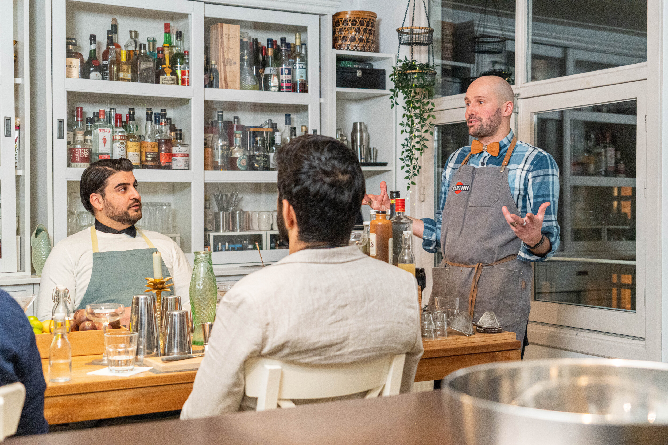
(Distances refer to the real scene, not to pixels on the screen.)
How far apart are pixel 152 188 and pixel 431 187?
165 cm

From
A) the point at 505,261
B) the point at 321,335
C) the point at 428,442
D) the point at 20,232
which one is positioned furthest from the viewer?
the point at 20,232

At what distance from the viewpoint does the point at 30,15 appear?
3279mm

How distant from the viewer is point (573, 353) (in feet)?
9.80

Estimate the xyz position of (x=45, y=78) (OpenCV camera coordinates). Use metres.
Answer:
(-1.47, -0.73, 3.20)

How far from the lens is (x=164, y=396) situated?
1.48m

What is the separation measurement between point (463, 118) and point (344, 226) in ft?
7.86

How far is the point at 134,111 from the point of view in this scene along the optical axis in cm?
357

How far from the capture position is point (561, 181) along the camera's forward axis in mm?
3043

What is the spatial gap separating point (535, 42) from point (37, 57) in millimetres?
2569

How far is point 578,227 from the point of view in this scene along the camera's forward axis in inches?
117

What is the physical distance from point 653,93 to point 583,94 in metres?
0.36

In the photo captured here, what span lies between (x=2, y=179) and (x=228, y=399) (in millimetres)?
2397

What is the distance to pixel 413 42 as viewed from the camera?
3650mm

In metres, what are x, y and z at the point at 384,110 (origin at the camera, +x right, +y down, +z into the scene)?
(0.32, -0.72, 4.07)

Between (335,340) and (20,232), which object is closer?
(335,340)

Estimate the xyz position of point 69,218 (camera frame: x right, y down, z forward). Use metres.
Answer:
(-1.39, -0.02, 3.30)

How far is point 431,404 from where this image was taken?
24.2 inches

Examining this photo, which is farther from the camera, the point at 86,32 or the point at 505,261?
the point at 86,32

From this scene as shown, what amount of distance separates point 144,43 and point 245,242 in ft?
4.24

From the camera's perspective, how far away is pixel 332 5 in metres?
3.82

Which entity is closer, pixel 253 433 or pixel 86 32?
pixel 253 433

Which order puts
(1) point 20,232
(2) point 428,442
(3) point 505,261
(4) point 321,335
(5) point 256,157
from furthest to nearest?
(5) point 256,157
(1) point 20,232
(3) point 505,261
(4) point 321,335
(2) point 428,442
